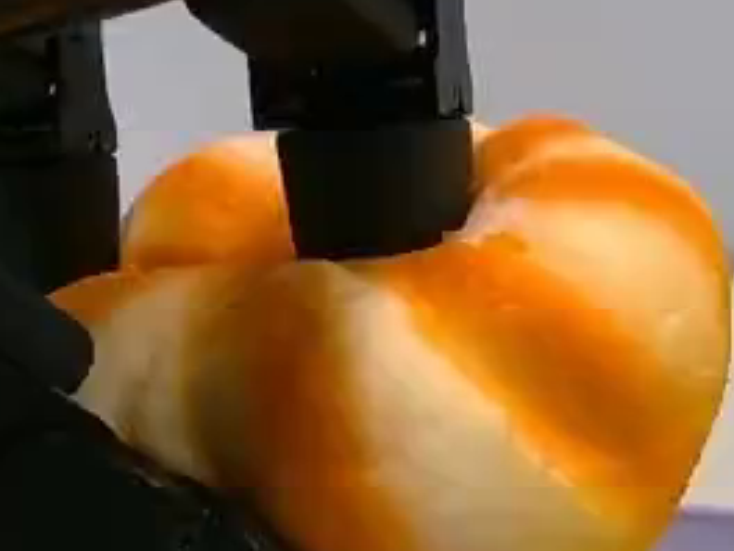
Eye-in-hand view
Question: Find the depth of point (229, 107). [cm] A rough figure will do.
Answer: 45

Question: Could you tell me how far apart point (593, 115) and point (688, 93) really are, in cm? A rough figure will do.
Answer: 4

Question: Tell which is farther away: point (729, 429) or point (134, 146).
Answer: point (134, 146)

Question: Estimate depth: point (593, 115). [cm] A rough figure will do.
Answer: 45

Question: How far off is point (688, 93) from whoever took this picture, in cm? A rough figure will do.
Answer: 45

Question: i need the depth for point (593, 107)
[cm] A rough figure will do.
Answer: 45

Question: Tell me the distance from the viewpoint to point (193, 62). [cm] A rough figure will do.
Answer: 44

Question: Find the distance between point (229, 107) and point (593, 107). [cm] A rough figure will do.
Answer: 15

